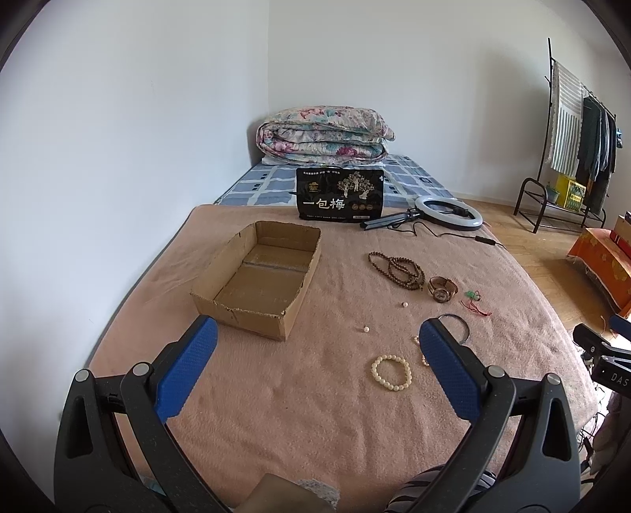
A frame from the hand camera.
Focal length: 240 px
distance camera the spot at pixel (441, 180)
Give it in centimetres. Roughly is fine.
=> 176
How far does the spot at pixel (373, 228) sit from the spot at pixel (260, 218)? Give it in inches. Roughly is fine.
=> 13
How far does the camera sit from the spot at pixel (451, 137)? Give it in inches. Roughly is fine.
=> 61
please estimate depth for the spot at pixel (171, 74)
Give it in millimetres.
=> 455
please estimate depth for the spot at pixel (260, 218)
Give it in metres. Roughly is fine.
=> 0.69
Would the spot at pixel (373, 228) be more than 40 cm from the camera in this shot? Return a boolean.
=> true
